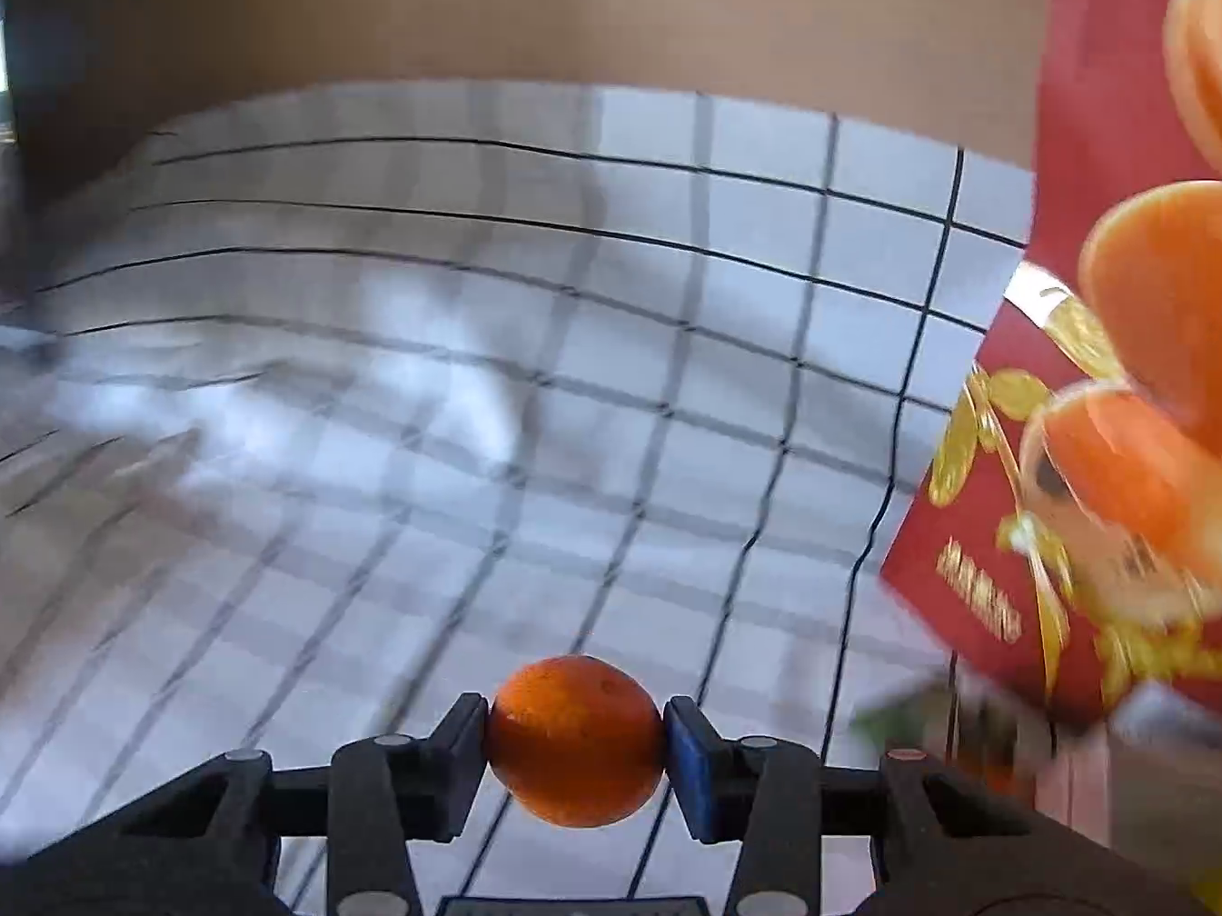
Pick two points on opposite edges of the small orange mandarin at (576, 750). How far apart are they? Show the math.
Real span ≈ 3.4 cm
Edges: (576, 655), (576, 828)
Span in pixels = 828 − 655 = 173 px
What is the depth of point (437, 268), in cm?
26.1
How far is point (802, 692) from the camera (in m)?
0.232
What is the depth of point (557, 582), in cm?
26.9
